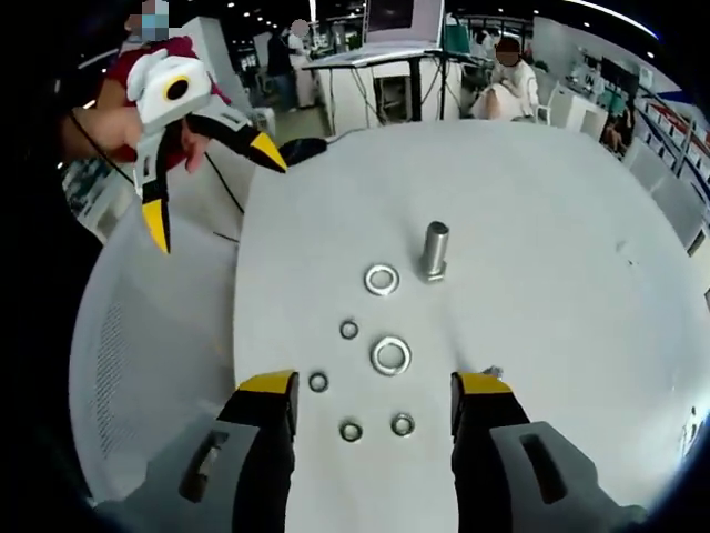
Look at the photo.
What's the distance from my viewpoint to the point at (455, 178)? 13 inches
For my depth test, please say which of the point at (223, 418) and the point at (313, 368) is the farther object. The point at (313, 368)
If I drew a straight line from the point at (223, 418) to the washers at (391, 355), how long would it be? 6 inches
What's the camera's distance to the point at (273, 81)? 102 inches
i need the depth for the point at (204, 344) 9 inches
Depth check: is the point at (546, 158) in front of the washers at (391, 355) from the camera's point of view? Nope
How far apart are the point at (313, 368) and the point at (265, 340) in real space, point to point? 2 inches
